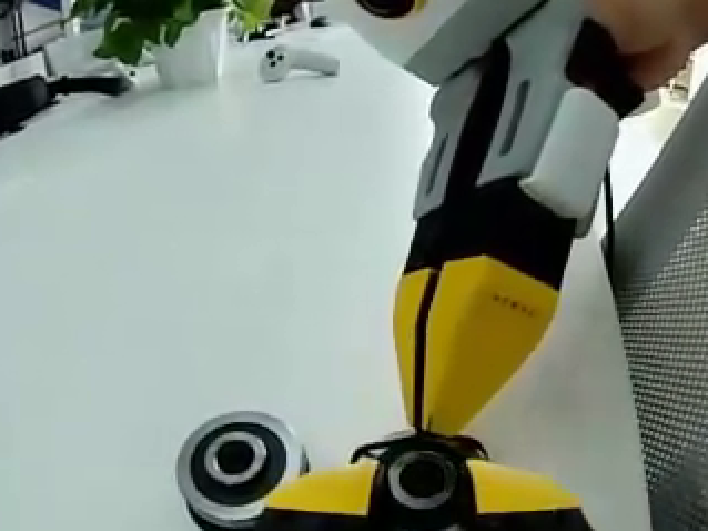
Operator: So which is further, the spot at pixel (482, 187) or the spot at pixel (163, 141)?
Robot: the spot at pixel (163, 141)
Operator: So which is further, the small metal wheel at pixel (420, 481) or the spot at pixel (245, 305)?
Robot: the spot at pixel (245, 305)
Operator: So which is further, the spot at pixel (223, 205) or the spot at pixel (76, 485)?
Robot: the spot at pixel (223, 205)
